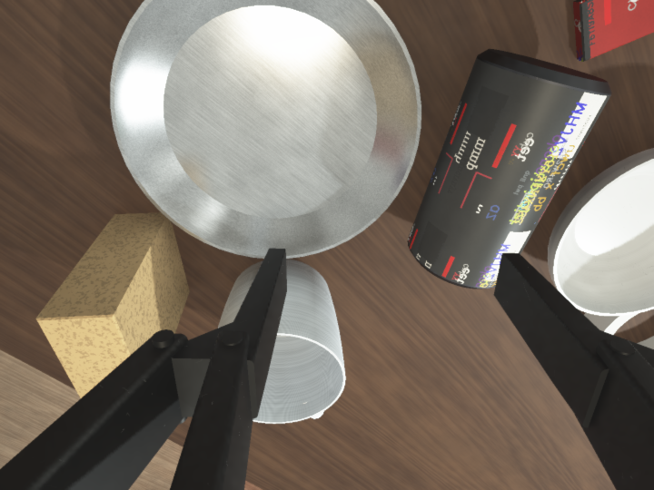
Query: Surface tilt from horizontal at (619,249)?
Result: 1 degree
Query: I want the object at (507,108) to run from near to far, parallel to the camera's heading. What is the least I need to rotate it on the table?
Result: 17 degrees
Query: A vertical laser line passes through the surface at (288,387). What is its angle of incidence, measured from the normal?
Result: 88 degrees
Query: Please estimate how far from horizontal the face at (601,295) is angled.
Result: 55 degrees
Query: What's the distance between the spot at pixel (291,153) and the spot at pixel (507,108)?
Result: 5 in
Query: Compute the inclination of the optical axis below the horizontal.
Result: 56 degrees
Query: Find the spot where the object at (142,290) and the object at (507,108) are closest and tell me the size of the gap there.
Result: 6 in
